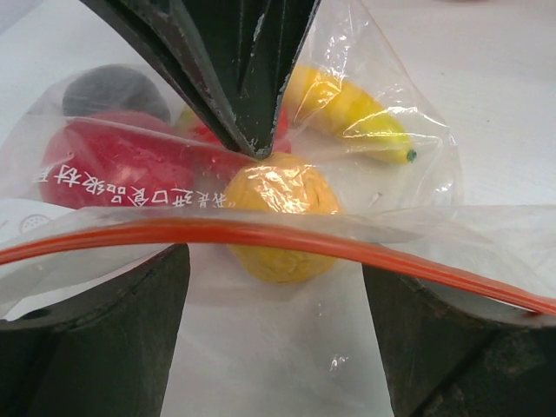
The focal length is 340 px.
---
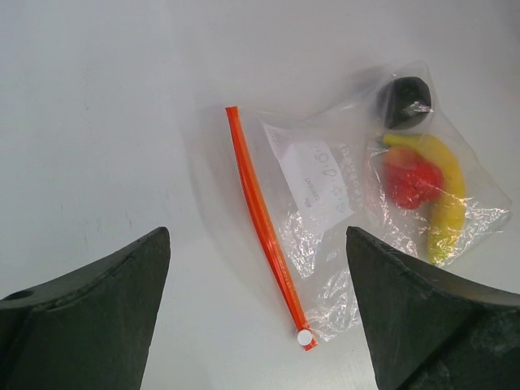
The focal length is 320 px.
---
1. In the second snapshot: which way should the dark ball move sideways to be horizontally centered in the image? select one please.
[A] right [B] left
B
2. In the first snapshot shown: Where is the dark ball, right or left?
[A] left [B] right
A
